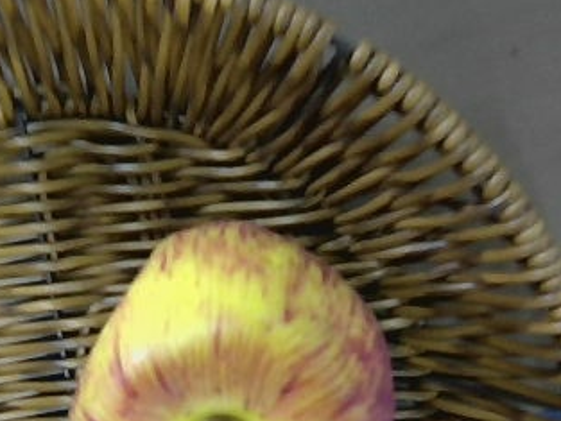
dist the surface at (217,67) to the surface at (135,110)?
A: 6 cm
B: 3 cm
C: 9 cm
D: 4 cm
B: 3 cm
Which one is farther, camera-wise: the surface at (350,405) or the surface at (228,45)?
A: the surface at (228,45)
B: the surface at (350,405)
A: the surface at (228,45)
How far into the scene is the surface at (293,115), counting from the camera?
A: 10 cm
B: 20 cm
B: 20 cm
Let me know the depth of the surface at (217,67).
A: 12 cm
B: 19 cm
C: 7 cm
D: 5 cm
B: 19 cm
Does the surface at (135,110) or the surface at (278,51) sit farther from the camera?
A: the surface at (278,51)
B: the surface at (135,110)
B: the surface at (135,110)
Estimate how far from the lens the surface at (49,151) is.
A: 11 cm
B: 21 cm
B: 21 cm
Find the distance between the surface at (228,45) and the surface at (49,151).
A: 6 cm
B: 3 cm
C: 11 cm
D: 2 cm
A: 6 cm
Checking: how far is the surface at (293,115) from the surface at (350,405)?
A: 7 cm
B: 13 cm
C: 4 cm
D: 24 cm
A: 7 cm
